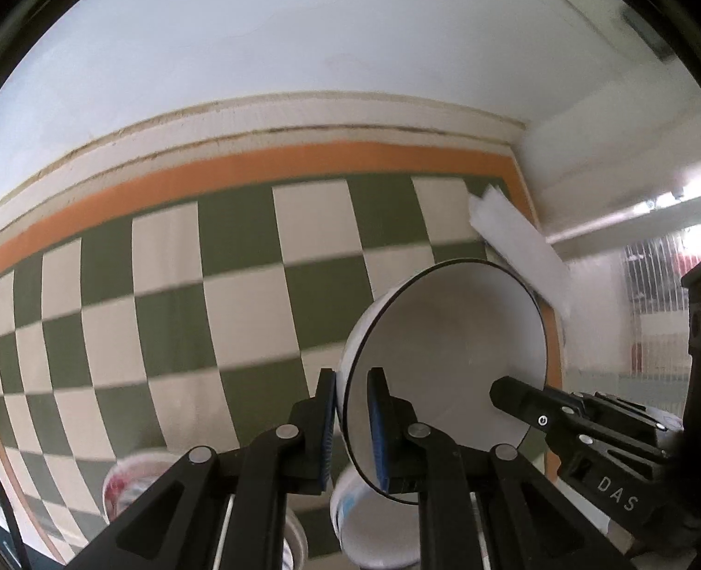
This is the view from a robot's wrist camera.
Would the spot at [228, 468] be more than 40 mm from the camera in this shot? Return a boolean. true
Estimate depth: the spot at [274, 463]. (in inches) 2.4 in or so.
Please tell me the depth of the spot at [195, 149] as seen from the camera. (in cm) The spot at [195, 149] sits about 24.4 cm away.
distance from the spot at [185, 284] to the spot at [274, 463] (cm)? My estimate is 21.4 cm.
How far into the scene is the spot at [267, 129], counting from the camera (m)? Its depth is about 0.266 m.
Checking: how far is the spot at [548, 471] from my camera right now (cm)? It's about 30.5 cm away.
